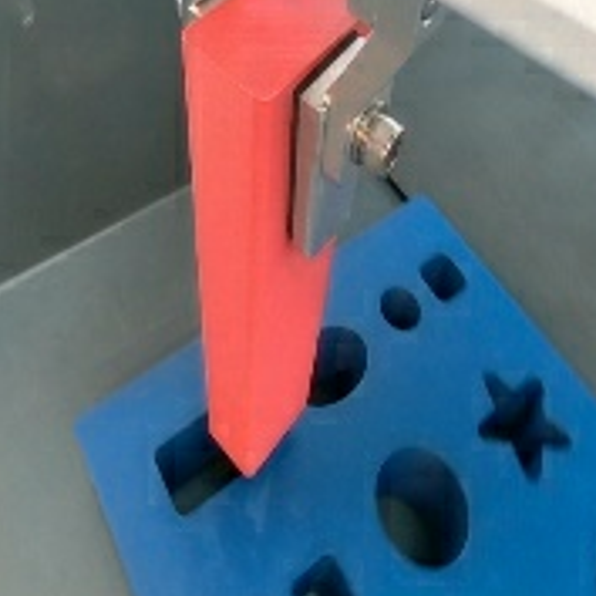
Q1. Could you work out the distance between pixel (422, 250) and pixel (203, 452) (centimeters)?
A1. 15.3cm

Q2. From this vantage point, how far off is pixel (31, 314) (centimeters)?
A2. 31.9cm

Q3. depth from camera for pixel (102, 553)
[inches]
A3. 10.3in

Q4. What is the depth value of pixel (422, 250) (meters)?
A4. 0.317m

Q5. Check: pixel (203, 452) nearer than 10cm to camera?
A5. no

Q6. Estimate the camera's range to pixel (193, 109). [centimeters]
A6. 12.3cm

